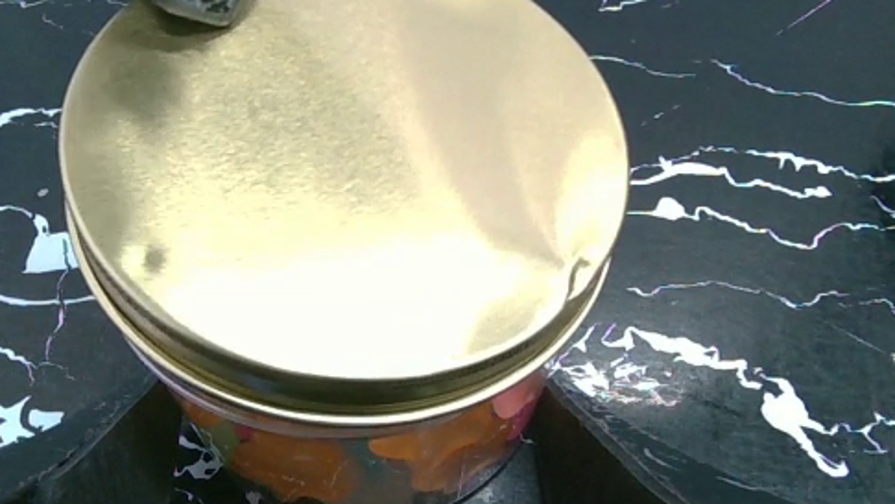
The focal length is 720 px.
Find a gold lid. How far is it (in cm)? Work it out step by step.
Position in the image: (349, 198)
Edges: (63, 177), (626, 177)
Apparent span = 626 − 63 = 563 px
Physical span ≈ 7.8 cm
Depth = focal length × physical span ÷ apparent span = 720 × 7.8 ÷ 563 = 10.0 cm
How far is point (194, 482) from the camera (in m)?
0.151
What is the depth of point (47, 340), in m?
0.171
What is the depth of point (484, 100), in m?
0.106
